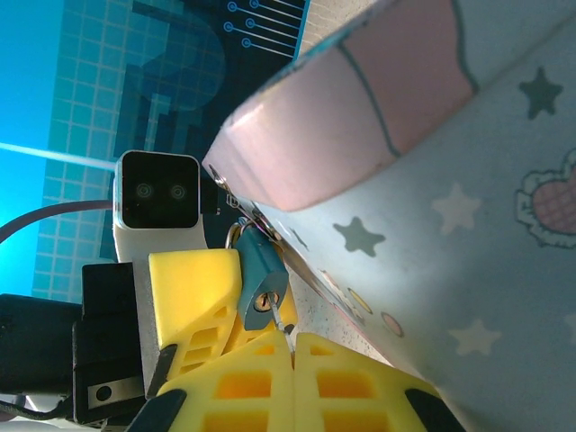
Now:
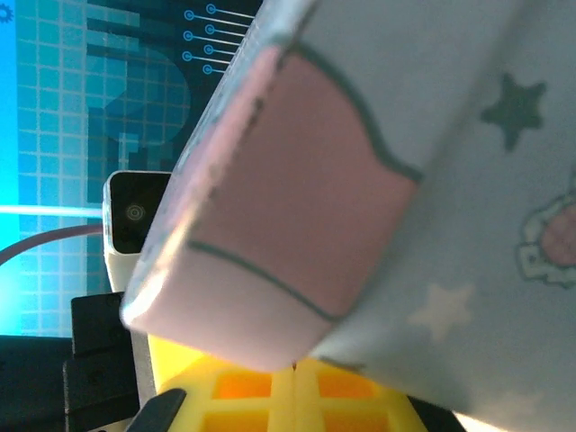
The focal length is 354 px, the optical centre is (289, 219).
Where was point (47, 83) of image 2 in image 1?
[90, 34]
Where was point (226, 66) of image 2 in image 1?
[264, 42]
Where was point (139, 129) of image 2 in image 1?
[172, 92]
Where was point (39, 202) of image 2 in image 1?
[67, 150]
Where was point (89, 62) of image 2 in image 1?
[133, 19]
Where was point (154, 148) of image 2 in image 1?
[184, 113]
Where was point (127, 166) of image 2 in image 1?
[155, 128]
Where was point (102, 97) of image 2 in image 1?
[140, 55]
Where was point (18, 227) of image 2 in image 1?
[44, 171]
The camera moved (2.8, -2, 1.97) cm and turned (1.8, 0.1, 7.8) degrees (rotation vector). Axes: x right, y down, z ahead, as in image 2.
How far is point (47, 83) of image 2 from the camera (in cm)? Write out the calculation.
Same point in image 1: (90, 34)
Lens distortion: small
With the camera's turn undone = (90, 34) rotated by (-1.8, -0.1, -7.8) degrees = (70, 76)
Shift in x = 70 - 47 = 23 px
Pixels from centre = 70 - 289 = -219 px
Depth = (focal length * move right - pixels from centre * move ahead) / shift = (354 * 2.8 - (-219) * 1.97) / 23 = (991.2 - (-431.43)) / 23 = 1422.63 / 23 = 61.9 cm
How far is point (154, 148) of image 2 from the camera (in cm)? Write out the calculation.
Same point in image 1: (184, 113)
Lens distortion: small
With the camera's turn undone = (184, 113) rotated by (-1.8, -0.1, -7.8) degrees = (172, 140)
Shift in x = 172 - 154 = 18 px
Pixels from centre = 172 - 289 = -117 px
Depth = (focal length * move right - pixels from centre * move ahead) / shift = (354 * 2.8 - (-117) * 1.97) / 18 = (991.2 - (-230.49)) / 18 = 1221.69 / 18 = 67.9 cm
